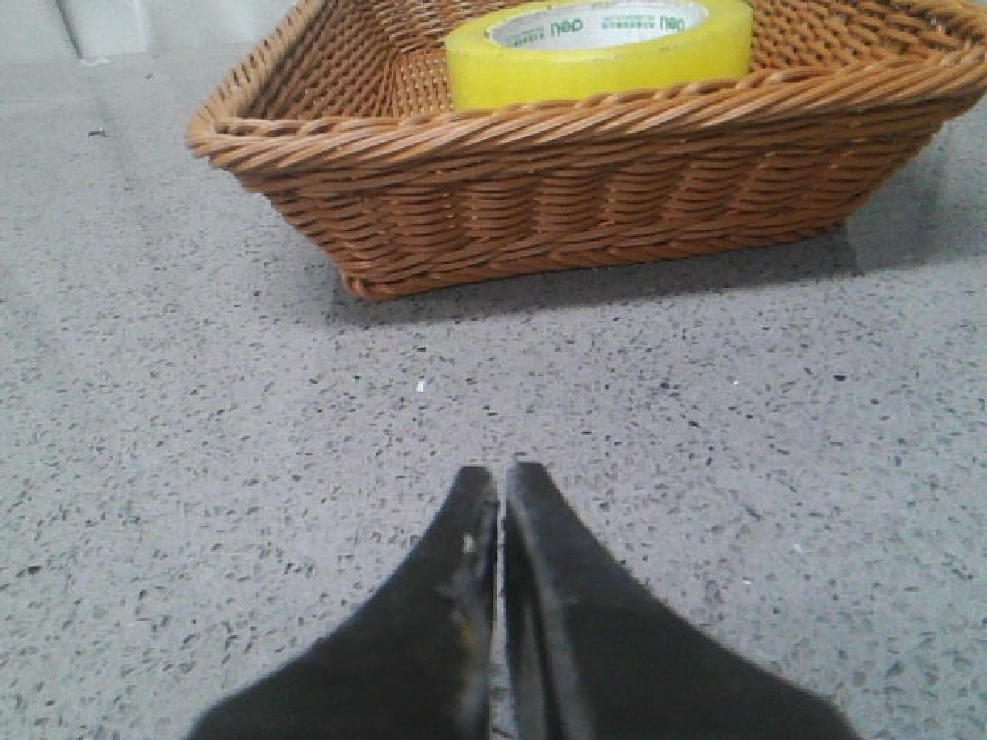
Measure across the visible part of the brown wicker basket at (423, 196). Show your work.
Real size: about 20.7 cm
Opposite edges: (192, 149), (919, 149)
Size in pixels = 919 - 192 = 727 px
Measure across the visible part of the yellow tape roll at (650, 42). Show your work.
Real size: about 10.3 cm
Opposite edges: (447, 62), (749, 29)
Size in pixels = sqrt((749 - 447)^2 + (62 - 29)^2) = 304 px
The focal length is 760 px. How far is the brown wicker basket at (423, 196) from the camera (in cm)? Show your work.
Distance = focal length * real size / size in pixels = 760 * 20.7 / 727 = 21.6 cm
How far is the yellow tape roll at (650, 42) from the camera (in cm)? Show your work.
Distance = focal length * real size / size in pixels = 760 * 10.3 / 304 = 25.8 cm
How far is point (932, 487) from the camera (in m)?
0.170
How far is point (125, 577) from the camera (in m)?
0.176
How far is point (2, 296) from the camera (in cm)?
29.9
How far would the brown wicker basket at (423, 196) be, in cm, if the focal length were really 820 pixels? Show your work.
Distance = focal length * real size / size in pixels = 820 * 20.7 / 727 = 23.3 cm
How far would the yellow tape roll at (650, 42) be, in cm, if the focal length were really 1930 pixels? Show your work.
Distance = focal length * real size / size in pixels = 1930 * 10.3 / 304 = 65.4 cm
